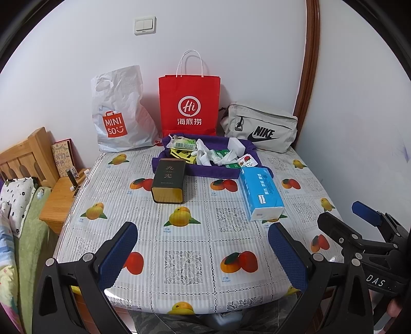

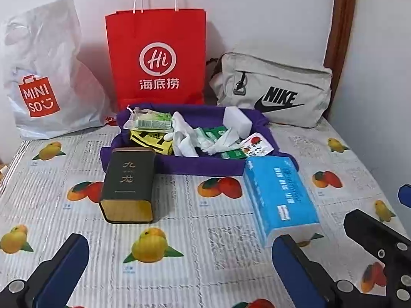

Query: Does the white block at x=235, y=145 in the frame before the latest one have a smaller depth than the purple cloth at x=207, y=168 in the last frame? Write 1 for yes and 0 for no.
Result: 0
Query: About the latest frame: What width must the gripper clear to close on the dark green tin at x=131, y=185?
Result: ~78 millimeters
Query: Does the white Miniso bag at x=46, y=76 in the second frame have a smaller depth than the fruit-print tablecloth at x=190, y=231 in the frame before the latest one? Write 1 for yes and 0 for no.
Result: 0
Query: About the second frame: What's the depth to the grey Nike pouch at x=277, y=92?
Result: ~553 millimeters
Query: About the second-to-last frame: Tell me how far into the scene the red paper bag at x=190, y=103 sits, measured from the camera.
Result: ~546 millimeters
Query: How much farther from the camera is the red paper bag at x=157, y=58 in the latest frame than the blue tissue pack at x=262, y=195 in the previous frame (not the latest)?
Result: 130 millimeters
